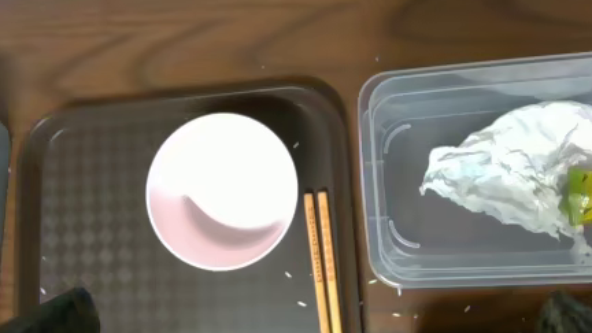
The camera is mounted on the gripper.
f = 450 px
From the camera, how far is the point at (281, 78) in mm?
395 millimetres.
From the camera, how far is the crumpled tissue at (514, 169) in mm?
329 millimetres.
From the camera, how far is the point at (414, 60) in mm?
377 millimetres.
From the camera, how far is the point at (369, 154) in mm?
366 millimetres.
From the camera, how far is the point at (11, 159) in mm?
432 millimetres.
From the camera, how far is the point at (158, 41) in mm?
421 millimetres.
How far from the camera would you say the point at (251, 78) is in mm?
Around 399 millimetres.
